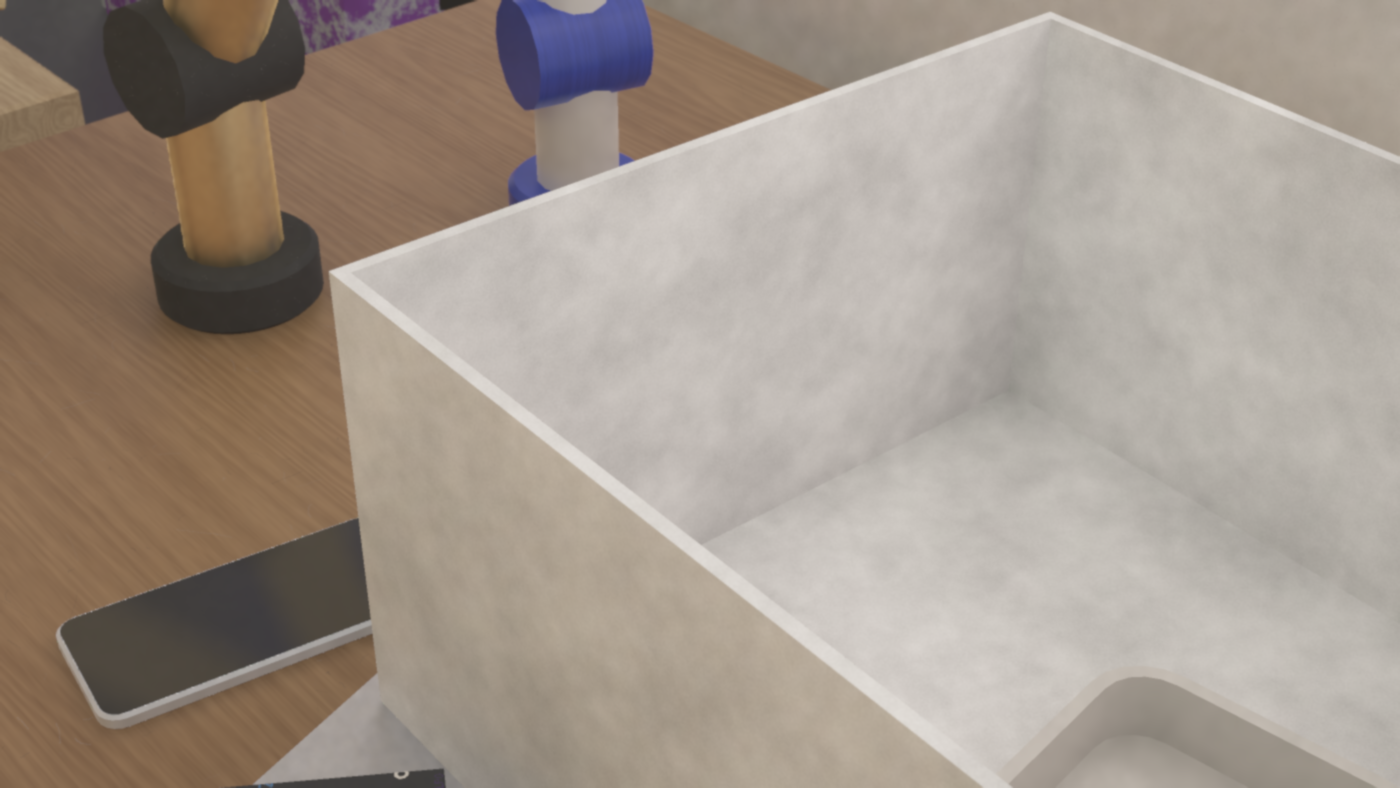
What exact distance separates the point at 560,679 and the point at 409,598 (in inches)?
4.42

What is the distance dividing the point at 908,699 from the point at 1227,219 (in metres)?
0.27

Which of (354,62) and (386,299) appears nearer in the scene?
(386,299)

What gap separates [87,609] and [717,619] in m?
0.43

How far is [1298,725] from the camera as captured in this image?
831mm

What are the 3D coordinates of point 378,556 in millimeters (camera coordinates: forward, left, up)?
(786, 132, -67)

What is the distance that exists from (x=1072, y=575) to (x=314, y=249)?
0.48 meters

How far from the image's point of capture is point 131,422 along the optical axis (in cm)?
102.5

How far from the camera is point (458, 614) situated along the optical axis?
2.432ft

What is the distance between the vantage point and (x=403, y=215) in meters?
1.22

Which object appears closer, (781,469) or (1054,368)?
(781,469)

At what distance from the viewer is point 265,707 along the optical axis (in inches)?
33.21

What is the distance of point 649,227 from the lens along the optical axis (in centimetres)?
81.3

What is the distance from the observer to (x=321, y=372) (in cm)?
106.5

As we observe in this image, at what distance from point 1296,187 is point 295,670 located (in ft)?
1.63

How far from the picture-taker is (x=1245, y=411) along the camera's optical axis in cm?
91.5

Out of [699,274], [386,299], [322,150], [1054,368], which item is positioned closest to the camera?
[386,299]

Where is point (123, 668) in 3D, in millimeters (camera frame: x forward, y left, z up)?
(852, 257, -122)

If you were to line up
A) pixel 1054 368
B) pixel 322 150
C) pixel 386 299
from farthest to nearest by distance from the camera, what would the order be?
pixel 322 150 → pixel 1054 368 → pixel 386 299

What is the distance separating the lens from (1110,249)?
3.109ft

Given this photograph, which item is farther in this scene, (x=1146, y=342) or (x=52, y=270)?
(x=52, y=270)

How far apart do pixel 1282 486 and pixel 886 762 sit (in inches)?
17.50

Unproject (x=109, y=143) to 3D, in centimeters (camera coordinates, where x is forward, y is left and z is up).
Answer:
(129.7, 40.1, 17.0)
